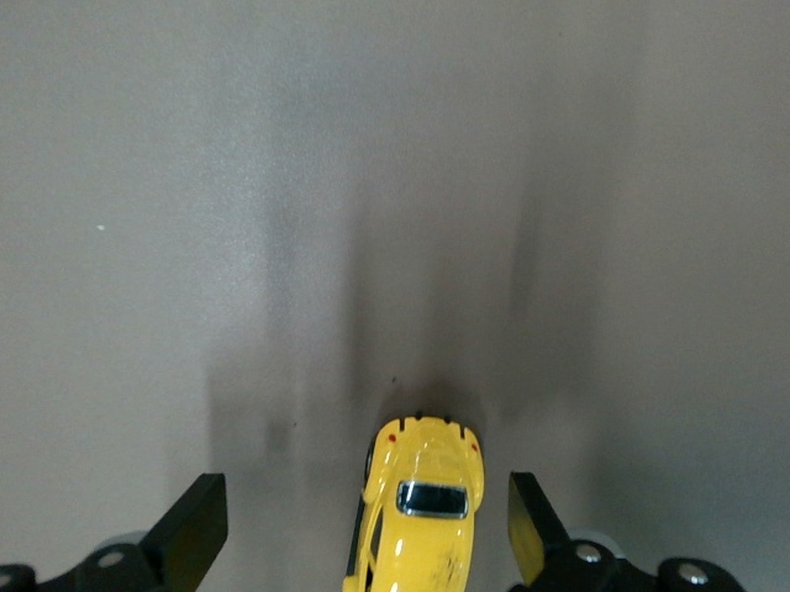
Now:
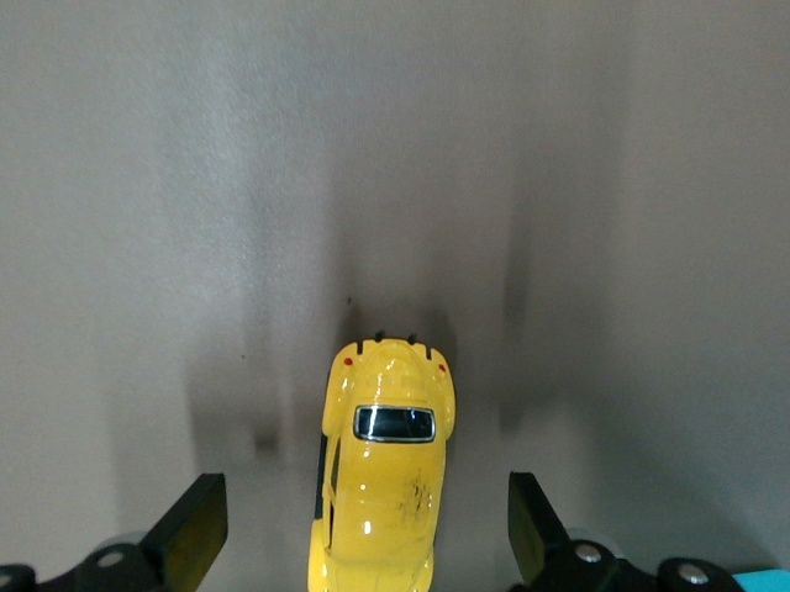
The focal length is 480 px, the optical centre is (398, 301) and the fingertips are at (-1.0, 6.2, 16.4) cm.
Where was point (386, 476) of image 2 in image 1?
[423, 548]
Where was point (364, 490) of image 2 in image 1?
[403, 560]
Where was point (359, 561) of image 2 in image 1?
out of view
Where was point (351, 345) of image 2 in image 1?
[394, 422]
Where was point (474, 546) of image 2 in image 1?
out of view
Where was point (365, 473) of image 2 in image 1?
[403, 544]
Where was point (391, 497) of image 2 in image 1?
[427, 568]
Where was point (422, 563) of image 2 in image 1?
out of view
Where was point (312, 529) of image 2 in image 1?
[345, 582]
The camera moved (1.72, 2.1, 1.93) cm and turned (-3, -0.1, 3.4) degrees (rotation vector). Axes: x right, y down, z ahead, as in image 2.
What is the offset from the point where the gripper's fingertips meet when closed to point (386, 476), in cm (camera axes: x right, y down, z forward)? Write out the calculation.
Match in image 1: (423, 548)
Lens distortion: small
Corrected for the turn = (423, 548) rotated by (3, 0.1, -3.4) degrees = (437, 515)
Parallax in x = 437 − 386 = 51 px
Pixels from centre = 437 − 398 = 39 px
Depth = (focal length × move right − pixels from centre × move ahead) / parallax = (480 × 1.72 − 39 × 1.93) / 51 = (825.6 − 75.27) / 51 = 750.33 / 51 = 14.7 cm
Right of the camera = (x − centre x) × depth / focal length = (386 − 398) × 14.7 / 480 = -0.4 cm
Down from the camera = (y − centre y) × depth / focal length = (476 − 301) × 14.7 / 480 = 5.4 cm
Offset = (right, down, depth) − fingertips = (-0.4, 5.4, 14.7) − (-1.0, 6.2, 16.4) = (0.6, -0.8, -1.7) cm
Would the fingertips close on that exact spot? yes
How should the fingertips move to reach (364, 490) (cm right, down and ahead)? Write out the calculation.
Match in image 1: (403, 560)
Lens distortion: small
Corrected for the turn = (403, 560) rotated by (3, 0.1, -3.4) degrees = (418, 528)
Parallax in x = 418 − 364 = 54 px
Pixels from centre = 418 − 398 = 20 px
Depth = (focal length × move right − pixels from centre × move ahead) / parallax = (480 × 1.72 − 20 × 1.93) / 54 = (825.6 − 38.6) / 54 = 787 / 54 = 14.6 cm
Right of the camera = (x − centre x) × depth / focal length = (364 − 398) × 14.6 / 480 = -1.0 cm
Down from the camera = (y − centre y) × depth / focal length = (490 − 301) × 14.6 / 480 = 5.7 cm
Offset = (right, down, depth) − fingertips = (-1.0, 5.7, 14.6) − (-1.0, 6.2, 16.4) = (0.0, -0.5, -1.8) cm
Would the fingertips close on that exact spot? yes
